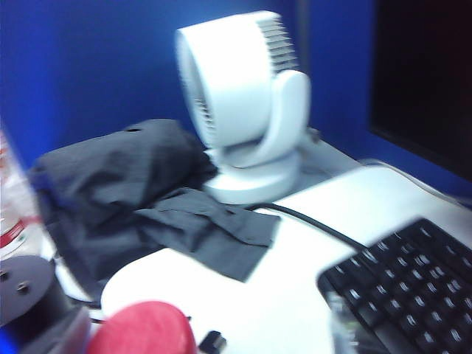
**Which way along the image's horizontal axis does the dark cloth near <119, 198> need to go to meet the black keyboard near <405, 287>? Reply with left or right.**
right

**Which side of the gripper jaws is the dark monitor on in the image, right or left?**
right

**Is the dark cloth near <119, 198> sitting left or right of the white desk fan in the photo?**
left

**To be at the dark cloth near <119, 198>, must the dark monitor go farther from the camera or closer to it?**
farther

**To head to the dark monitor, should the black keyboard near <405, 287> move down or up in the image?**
up

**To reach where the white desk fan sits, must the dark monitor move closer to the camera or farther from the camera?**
farther

